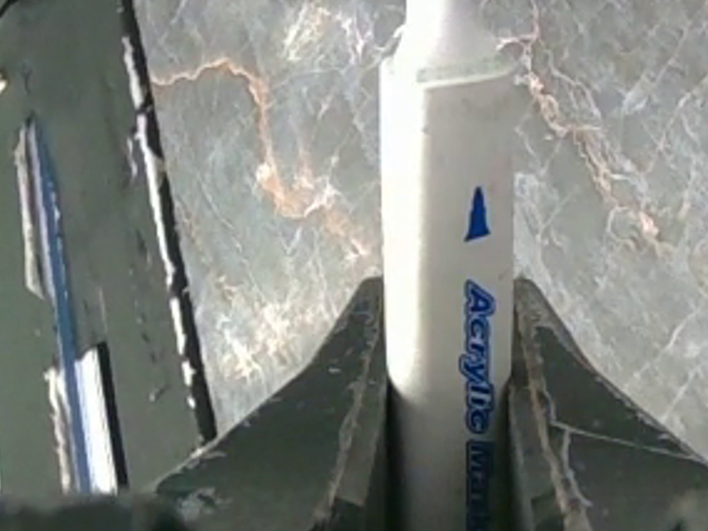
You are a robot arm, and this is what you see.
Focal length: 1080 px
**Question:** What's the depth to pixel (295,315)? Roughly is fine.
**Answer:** 27 cm

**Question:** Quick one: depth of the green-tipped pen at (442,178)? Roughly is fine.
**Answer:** 10 cm

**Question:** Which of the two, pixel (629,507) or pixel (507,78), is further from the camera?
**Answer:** pixel (507,78)

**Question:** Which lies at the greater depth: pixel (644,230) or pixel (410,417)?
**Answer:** pixel (644,230)

